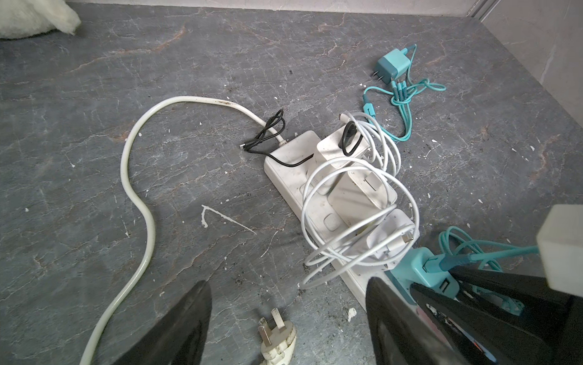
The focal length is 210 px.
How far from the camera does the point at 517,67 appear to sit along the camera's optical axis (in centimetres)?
49.7

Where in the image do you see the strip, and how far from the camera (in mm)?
(288, 159), 249 mm

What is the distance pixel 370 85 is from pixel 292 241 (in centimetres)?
29.9

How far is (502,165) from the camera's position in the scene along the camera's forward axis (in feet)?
1.155

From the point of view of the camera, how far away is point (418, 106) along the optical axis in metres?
0.376

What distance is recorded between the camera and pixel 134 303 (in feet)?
0.645

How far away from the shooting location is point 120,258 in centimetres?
20.8

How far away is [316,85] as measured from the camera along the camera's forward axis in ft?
1.153

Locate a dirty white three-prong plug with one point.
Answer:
(279,337)

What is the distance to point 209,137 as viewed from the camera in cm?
27.6

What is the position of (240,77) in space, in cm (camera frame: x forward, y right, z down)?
(32.8, -8.1, -15.8)

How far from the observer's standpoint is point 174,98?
285 millimetres

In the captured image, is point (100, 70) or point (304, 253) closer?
point (304, 253)

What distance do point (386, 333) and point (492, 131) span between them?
1.567 ft

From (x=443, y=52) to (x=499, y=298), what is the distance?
49.6cm

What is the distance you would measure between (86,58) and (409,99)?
0.499 m

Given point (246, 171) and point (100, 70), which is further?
point (100, 70)

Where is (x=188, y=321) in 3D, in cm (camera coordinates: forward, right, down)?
(8.0, -3.9, 4.8)
